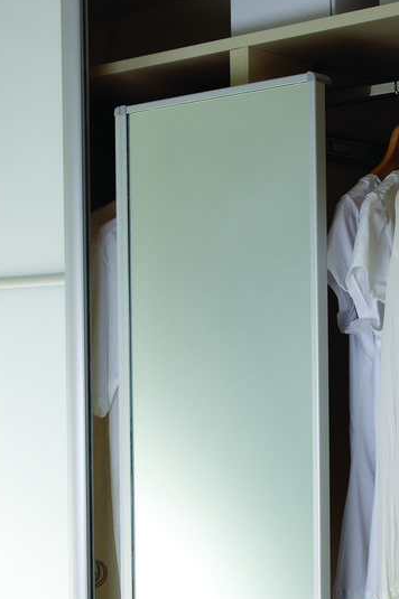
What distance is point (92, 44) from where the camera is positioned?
109 inches

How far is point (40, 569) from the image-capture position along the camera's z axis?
1.98 meters

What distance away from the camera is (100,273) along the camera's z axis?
2.12 m

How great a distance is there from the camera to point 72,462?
75.8 inches

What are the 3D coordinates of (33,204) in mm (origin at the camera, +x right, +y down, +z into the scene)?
(-306, -173, 2051)

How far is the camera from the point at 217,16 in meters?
2.66

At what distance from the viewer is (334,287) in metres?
1.82

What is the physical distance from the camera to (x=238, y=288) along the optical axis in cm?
180

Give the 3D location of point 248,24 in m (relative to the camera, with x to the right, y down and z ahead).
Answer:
(0.09, -0.48, 1.97)

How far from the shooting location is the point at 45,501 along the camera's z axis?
1.99m

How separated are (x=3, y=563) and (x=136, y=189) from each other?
74 centimetres

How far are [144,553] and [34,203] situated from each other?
0.67 m

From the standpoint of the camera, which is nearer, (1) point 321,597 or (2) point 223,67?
(1) point 321,597

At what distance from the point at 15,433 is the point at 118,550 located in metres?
0.30

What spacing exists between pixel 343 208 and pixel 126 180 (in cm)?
40

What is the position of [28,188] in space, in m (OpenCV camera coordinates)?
(-0.31, -0.20, 2.06)

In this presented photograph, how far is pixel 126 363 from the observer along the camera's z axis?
1.94 meters

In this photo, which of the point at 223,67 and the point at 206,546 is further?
the point at 223,67

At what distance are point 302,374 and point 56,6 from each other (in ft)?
2.72

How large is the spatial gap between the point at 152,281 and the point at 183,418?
25 centimetres
